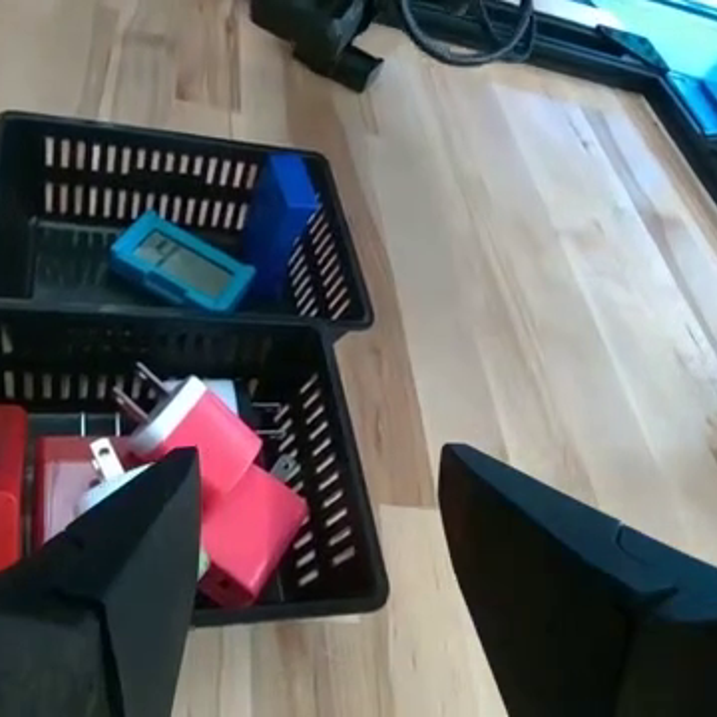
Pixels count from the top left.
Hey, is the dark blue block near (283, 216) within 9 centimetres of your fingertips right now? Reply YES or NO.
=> NO.
